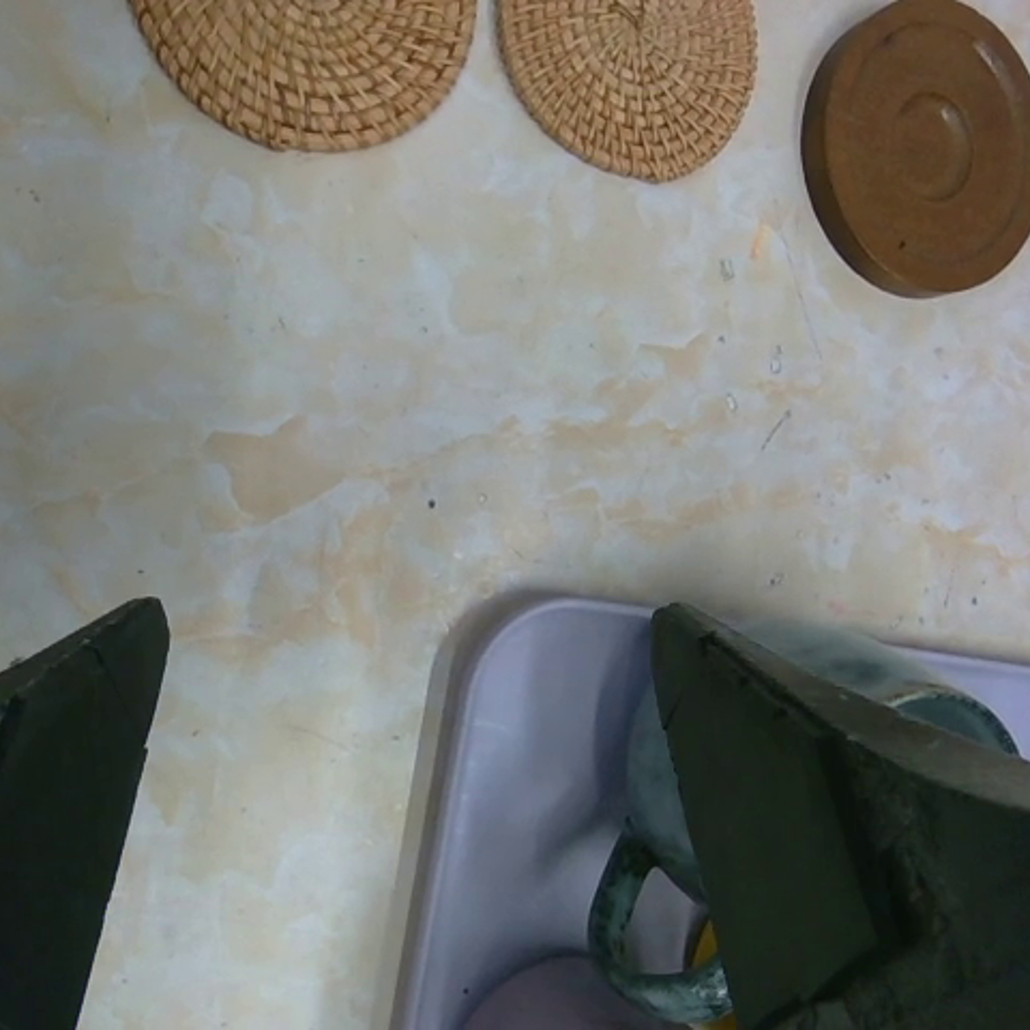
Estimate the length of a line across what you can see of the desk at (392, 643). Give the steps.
Real size ≈ 26.4 cm
Edges: (392, 144), (392, 975)
Apparent size = 975 - 144 = 831 px
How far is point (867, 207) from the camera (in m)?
0.30
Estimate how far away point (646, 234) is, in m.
0.29
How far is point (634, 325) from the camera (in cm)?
28.7
